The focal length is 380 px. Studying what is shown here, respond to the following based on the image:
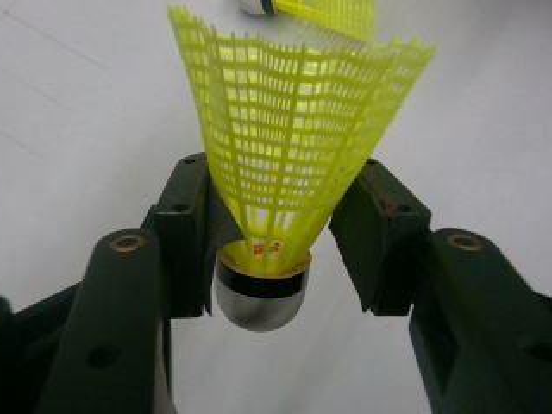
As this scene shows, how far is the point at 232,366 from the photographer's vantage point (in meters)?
0.18

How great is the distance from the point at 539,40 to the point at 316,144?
250 millimetres

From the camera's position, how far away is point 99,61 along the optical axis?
20.9 centimetres

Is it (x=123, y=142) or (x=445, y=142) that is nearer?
(x=123, y=142)

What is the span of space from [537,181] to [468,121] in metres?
0.05

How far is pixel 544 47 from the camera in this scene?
243mm

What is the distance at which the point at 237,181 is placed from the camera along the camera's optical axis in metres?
0.08

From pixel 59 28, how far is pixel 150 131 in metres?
0.09

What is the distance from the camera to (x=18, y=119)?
19.6 cm

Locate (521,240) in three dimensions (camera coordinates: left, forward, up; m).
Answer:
(-0.135, 0.211, -0.018)

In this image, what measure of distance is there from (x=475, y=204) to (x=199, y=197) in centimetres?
18.1

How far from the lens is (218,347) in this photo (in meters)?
0.18

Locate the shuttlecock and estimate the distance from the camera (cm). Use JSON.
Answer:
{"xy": [288, 147], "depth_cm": 7.4}

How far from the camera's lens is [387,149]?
215 mm

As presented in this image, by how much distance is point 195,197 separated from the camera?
84 millimetres

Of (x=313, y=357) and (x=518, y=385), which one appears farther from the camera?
(x=313, y=357)

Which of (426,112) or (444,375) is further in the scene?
(426,112)

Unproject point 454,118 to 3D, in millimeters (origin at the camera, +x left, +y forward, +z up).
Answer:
(-104, 224, 52)
